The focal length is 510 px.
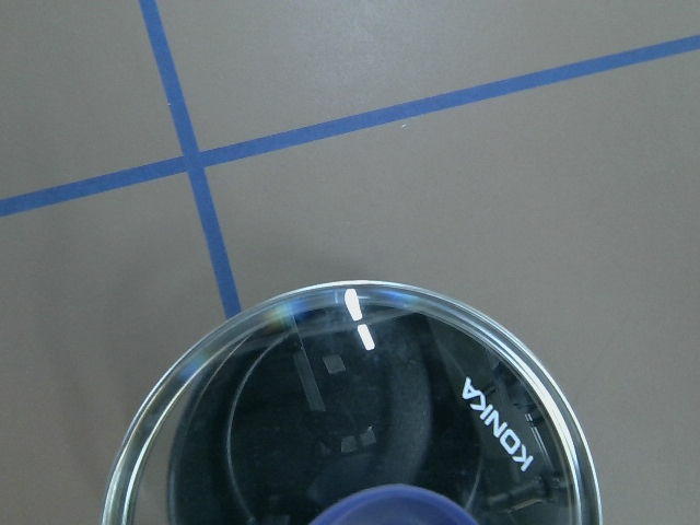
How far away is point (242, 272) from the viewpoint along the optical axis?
0.307 metres

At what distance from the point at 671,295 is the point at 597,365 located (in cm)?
6.9

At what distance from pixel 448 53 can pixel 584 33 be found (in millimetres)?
97

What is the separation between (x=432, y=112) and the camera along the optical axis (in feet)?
1.077

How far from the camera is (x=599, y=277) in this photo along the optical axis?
0.326m

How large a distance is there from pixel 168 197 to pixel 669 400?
338 millimetres

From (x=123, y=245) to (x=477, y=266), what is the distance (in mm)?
216

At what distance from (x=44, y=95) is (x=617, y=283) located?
0.376 m

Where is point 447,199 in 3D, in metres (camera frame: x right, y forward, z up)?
(0.062, 0.323, 0.041)

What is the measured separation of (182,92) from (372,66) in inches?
4.78

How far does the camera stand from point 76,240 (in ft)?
0.985

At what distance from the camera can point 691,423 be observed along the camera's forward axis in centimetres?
32.0

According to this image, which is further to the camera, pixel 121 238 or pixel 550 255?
pixel 550 255

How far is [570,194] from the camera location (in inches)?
13.01

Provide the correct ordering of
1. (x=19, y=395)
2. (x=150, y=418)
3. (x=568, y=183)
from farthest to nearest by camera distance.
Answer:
(x=568, y=183) → (x=19, y=395) → (x=150, y=418)

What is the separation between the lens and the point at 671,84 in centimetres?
34.6

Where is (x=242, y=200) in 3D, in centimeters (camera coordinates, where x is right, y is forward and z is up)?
(-6.6, 31.2, 3.9)

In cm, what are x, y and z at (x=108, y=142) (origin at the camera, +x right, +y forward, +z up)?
(-14.6, 30.8, 7.4)

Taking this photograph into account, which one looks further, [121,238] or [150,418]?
[121,238]

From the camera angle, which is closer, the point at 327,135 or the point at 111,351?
the point at 111,351

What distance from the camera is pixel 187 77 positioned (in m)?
0.316

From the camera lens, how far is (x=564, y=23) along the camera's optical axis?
1.128 ft

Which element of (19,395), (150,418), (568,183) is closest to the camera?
(150,418)
